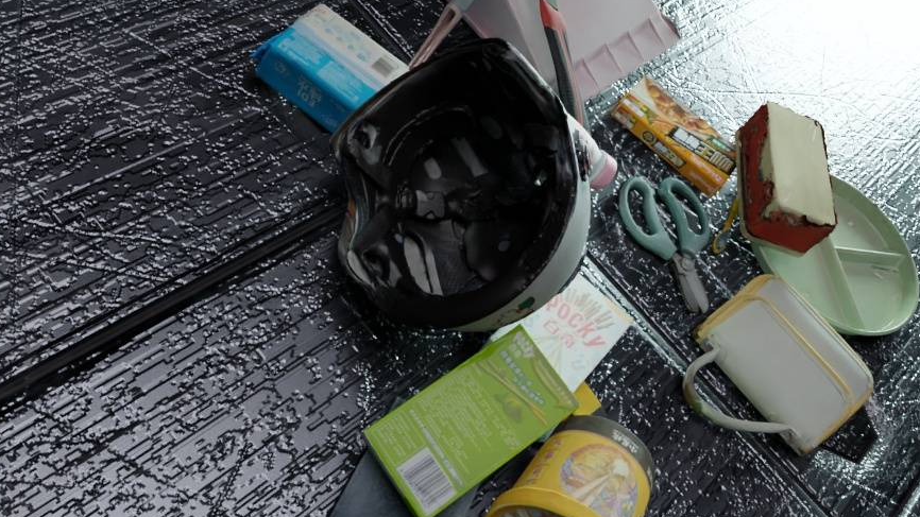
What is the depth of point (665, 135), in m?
1.12
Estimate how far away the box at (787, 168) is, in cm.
109.0
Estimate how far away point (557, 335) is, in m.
0.87
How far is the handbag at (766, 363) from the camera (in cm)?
96.3
